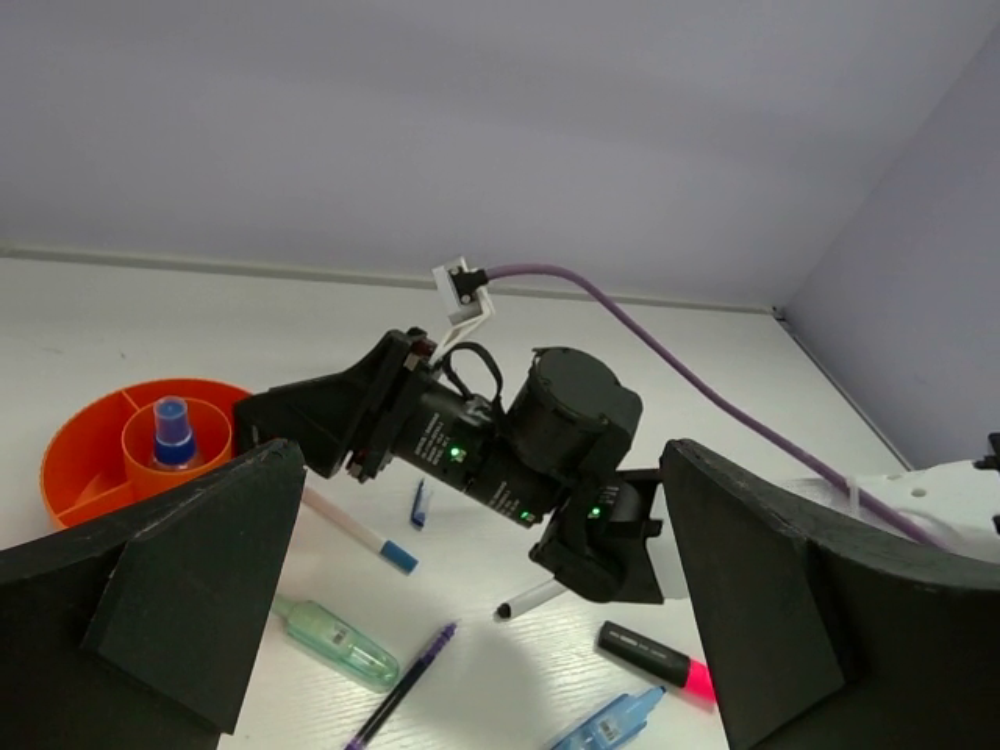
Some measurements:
Sliding the pink-capped black highlighter at <653, 658> straight sideways out of the frame, which way is the shorter trip, left or right?
a: left
b: right
b
Would pulling the green marker at <332, 644> toward the pink-capped black highlighter at <653, 658> mean dragging it to the right in the image?
a: yes
b: no
a
If the arm on the image's left takes whichever of the two is further left, which does it take, the green marker at <332, 644> or the blue marker at <617, 724>?
a: the green marker
b: the blue marker
a
If someone named the wrong side of the black-tipped white pen at <539, 594> for the blue-capped white pen at <357, 530> from the camera's view, which side would the error say: left or right?
a: left
b: right
b
